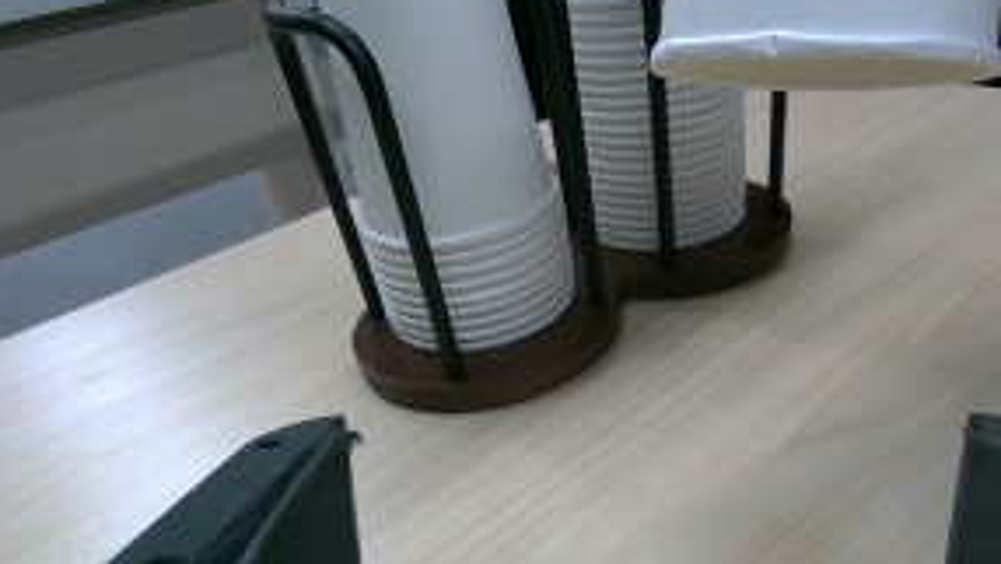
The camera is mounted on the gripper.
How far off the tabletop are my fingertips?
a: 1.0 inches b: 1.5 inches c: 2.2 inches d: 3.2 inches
d
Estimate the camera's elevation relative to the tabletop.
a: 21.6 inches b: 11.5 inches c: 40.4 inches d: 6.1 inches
d
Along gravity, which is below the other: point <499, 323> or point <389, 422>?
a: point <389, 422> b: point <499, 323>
a
